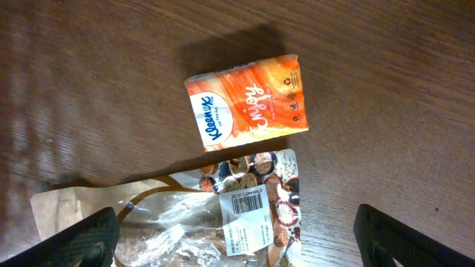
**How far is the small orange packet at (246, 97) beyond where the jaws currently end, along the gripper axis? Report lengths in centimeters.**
The small orange packet at (246, 97): 8.1 centimeters.

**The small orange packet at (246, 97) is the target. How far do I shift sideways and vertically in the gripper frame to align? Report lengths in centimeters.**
You'd move 0.6 centimeters to the right and 2.4 centimeters up.

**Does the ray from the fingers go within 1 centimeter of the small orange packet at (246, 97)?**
no

